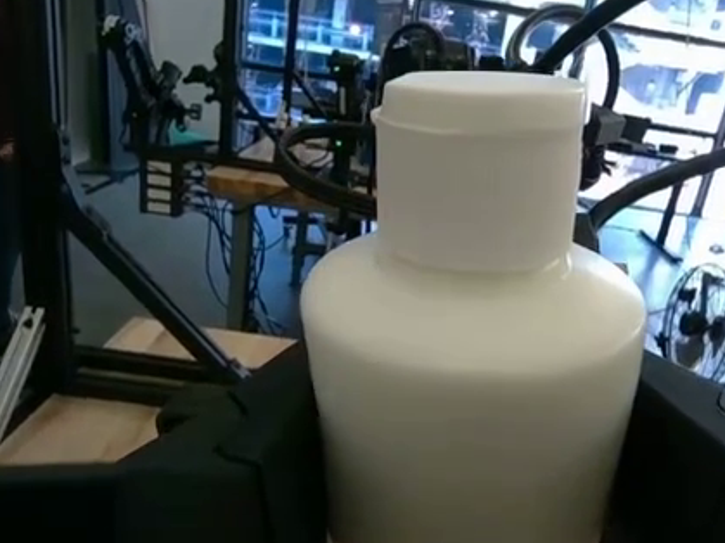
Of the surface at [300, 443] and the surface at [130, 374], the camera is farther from the surface at [130, 374].
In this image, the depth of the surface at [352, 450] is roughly 7.3 cm.
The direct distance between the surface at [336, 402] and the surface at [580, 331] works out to 3.1 cm.
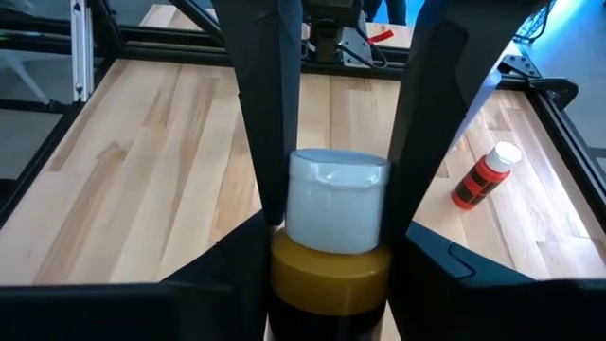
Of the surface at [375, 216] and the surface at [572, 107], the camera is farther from the surface at [572, 107].
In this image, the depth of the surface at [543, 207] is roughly 40.4 cm.
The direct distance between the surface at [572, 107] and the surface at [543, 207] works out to 195.9 cm.
